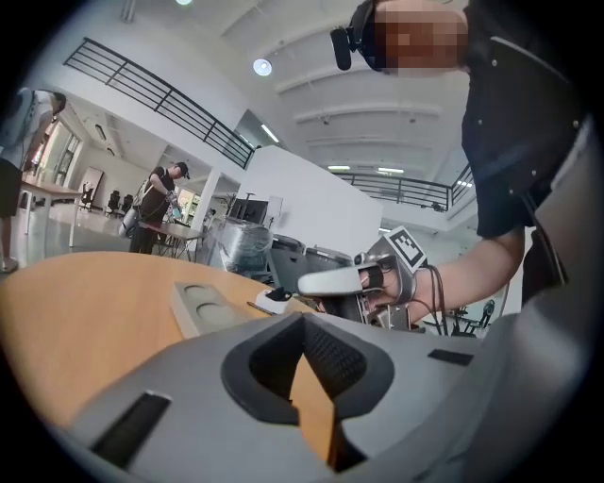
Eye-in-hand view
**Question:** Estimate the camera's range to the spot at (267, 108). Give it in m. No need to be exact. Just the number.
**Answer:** 4.41

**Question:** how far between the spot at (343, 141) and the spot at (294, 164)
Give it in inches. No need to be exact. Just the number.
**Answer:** 153

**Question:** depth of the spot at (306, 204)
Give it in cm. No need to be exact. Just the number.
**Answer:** 319

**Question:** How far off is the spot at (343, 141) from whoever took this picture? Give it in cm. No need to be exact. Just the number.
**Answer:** 574

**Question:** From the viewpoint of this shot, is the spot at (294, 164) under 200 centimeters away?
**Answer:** no

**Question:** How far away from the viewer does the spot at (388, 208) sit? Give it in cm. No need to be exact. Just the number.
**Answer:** 373

